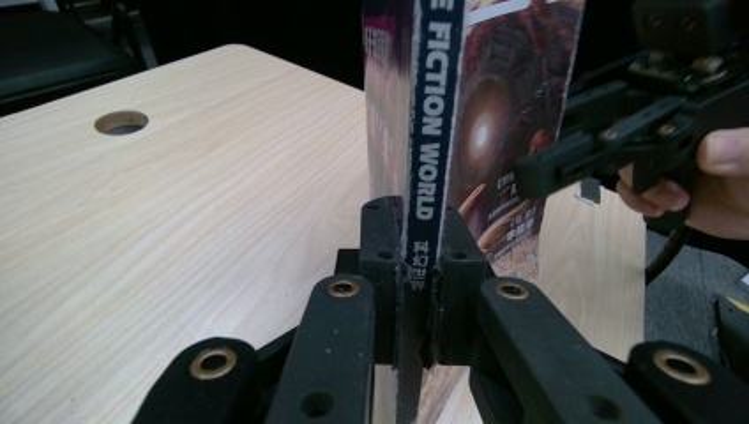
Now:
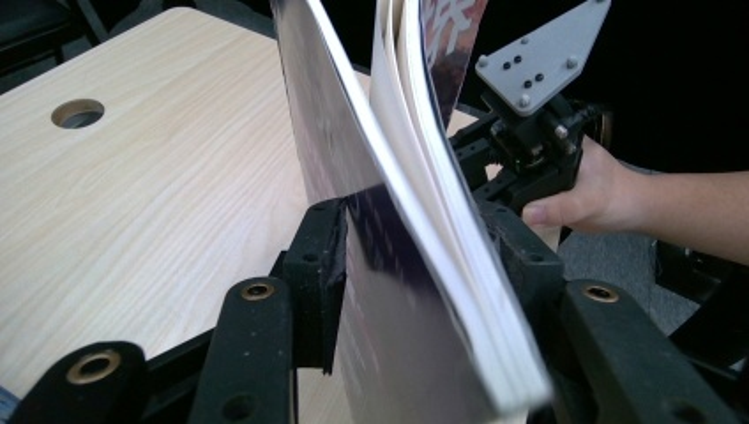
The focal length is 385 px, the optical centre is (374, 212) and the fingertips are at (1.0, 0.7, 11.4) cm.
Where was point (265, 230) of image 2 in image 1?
[302, 250]
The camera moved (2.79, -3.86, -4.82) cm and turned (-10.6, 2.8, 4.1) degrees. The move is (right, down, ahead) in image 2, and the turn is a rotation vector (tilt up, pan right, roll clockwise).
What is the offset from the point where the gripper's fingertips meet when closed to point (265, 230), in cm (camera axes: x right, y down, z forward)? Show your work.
Same point in image 1: (302, 250)
Lens distortion: small
Corrected for the turn = (302, 250) rotated by (10.6, -2.8, -4.1) degrees = (283, 184)
Disparity in y = 184 - 230 = -46 px
Pixels from centre = 184 - 212 = -28 px
Depth = (focal length * move down - pixels from centre * move ahead) / disparity = (385 * (-3.86) - (-28) * (-4.82)) / (-46) = (-1486.1 - 134.96) / (-46) = -1621.06 / (-46) = 35.2 cm
Right of the camera = (x - centre x) * depth / focal length = (265 - 374) * 35.2 / 385 = -10.0 cm
Down from the camera = (y - centre y) * depth / focal length = (230 - 212) * 35.2 / 385 = 1.6 cm
Offset = (right, down, depth) - fingertips = (-10.0, 1.6, 35.2) - (1.0, 0.7, 11.4) = (-11.0, 0.9, 23.8) cm
Between the fingers? no
